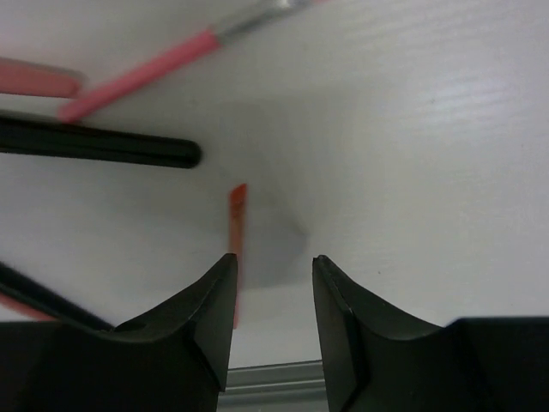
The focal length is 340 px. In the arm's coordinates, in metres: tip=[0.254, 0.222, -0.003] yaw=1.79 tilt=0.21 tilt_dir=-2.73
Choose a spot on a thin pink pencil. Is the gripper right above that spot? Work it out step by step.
Thin pink pencil: pixel (238, 215)
Going straight down, the gripper lands at: (275, 236)
Offset right in the image ≈ -0.017 m
Offset up in the image ≈ 0.013 m
Image right, in the arm's axes = (cos(yaw), sin(yaw)) = (cos(1.79), sin(1.79)) = (-0.217, 0.976)
Image up, in the arm's axes = (-sin(yaw), cos(yaw)) = (-0.976, -0.217)
Move = offset right × image right + offset up × image up = -0.017 × (-0.217, 0.976) + 0.013 × (-0.976, -0.217) = (-0.009, -0.019) m
Goal = tip + move = (0.254, 0.222) + (-0.009, -0.019) = (0.245, 0.203) m
Length of the move = √((-0.009)² + (-0.019)²) = 0.021 m
Lined up (within 0.02 m)? 0.021 ≥ 0.02, so no
